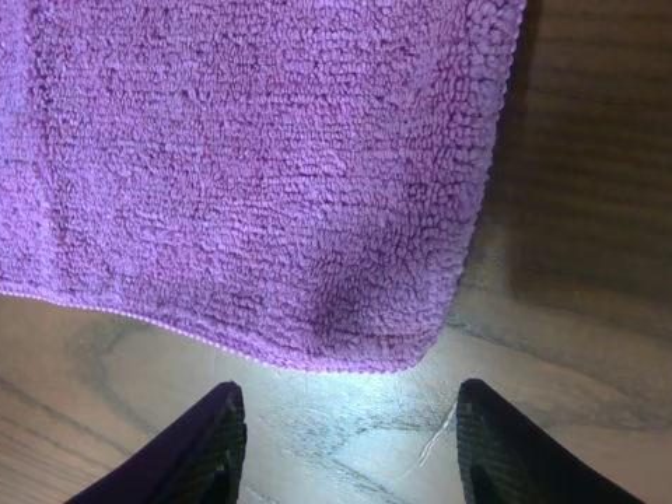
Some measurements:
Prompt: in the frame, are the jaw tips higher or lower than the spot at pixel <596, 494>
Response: higher

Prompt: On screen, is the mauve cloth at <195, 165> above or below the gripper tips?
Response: above

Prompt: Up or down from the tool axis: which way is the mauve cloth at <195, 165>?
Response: up

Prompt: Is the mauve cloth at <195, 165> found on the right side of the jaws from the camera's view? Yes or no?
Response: no

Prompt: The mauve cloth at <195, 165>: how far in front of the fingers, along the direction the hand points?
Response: roughly 4.7 cm

